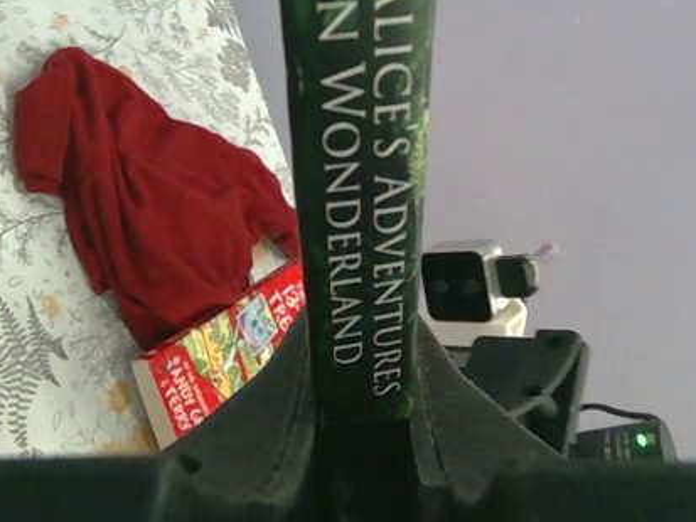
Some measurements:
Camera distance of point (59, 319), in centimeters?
49.3 centimeters or so.
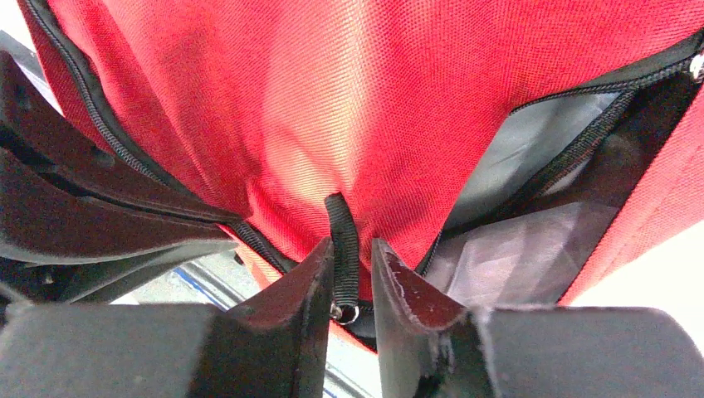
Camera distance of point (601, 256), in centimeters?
13.2 centimeters or so.
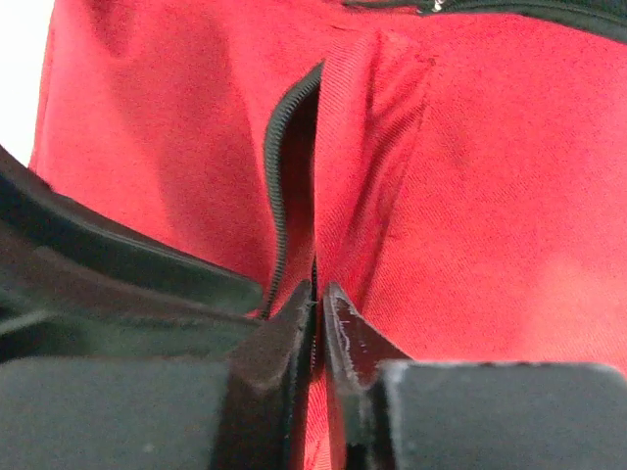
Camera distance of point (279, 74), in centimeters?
18.1 centimeters or so.
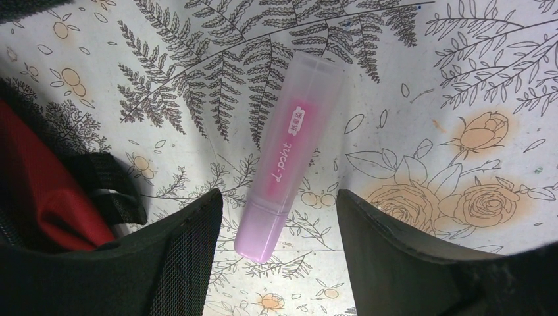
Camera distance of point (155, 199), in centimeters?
18.6 centimeters or so.
